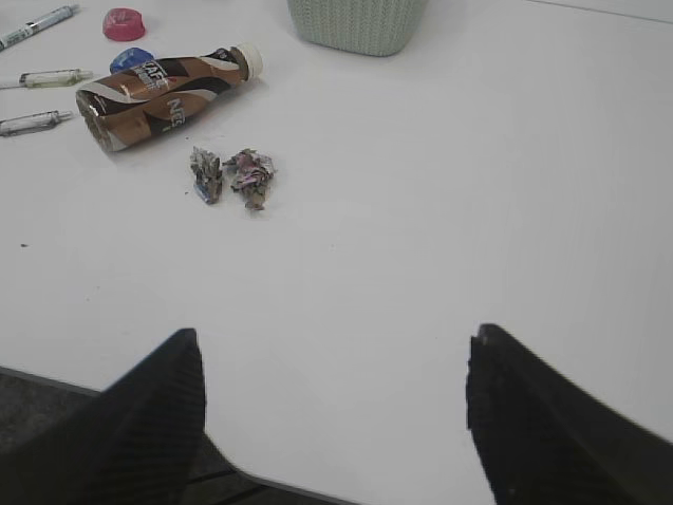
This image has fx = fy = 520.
Pixel (38, 155) appears at a camera distance of 446 mm.
When pixel (361, 241) and pixel (602, 49) are compared by distance to the camera, the closer is pixel (361, 241).
From the lens, pixel (408, 445) is about 323 mm away.
The distance between the camera and pixel (376, 86) comes out to 522 mm.
The depth at pixel (22, 112) is 476 mm.
